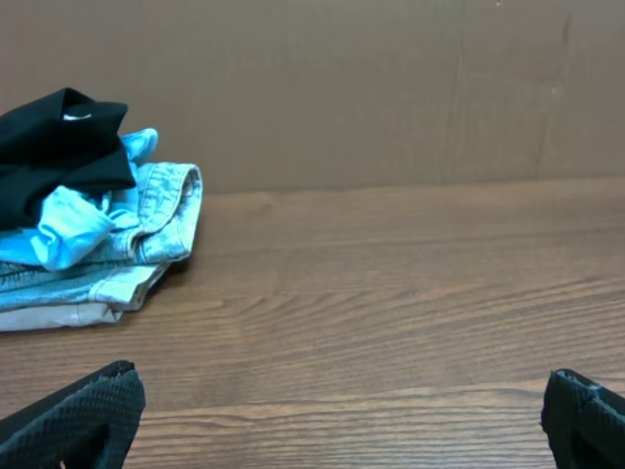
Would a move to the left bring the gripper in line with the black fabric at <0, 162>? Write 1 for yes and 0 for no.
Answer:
1
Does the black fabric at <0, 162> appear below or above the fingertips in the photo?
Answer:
above
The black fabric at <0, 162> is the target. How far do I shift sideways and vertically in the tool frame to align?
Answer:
29.2 centimeters left, 2.8 centimeters down
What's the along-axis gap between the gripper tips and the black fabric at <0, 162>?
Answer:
27.3 centimeters
